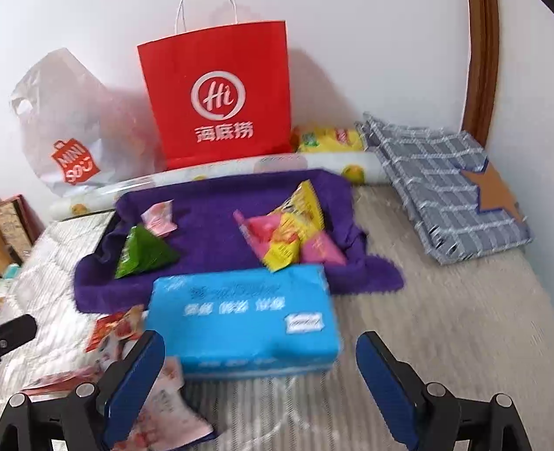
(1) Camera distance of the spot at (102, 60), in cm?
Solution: 40.2 centimeters
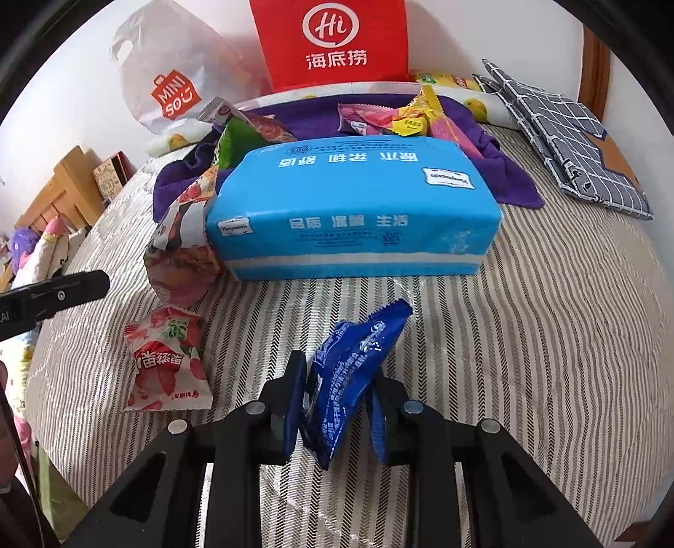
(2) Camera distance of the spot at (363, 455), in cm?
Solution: 10.4 centimeters
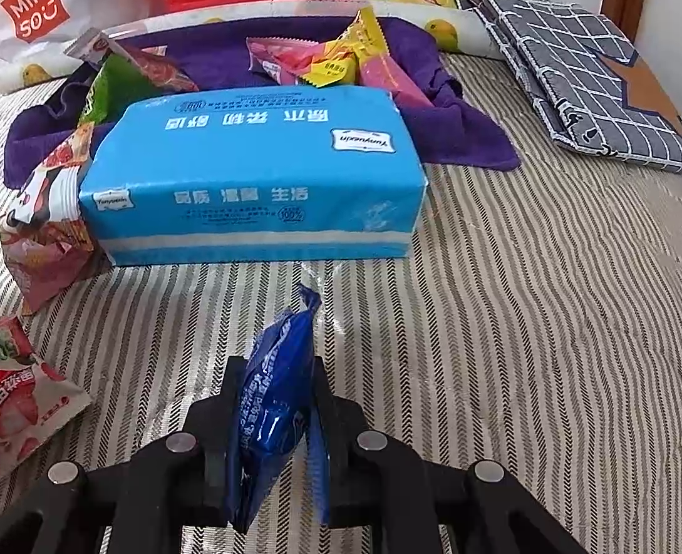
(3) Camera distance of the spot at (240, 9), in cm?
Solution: 32.7 centimeters
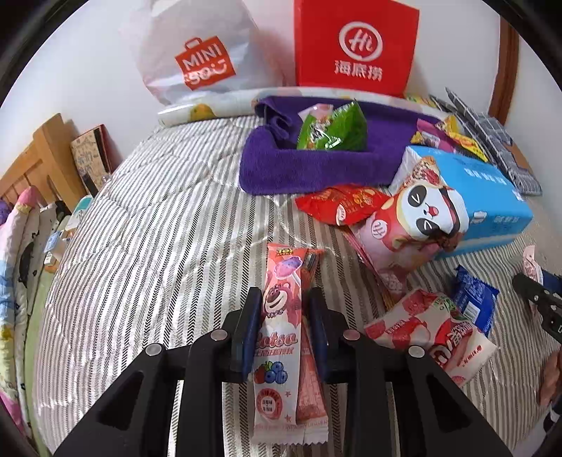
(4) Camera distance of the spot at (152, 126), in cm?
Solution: 46.2 centimeters
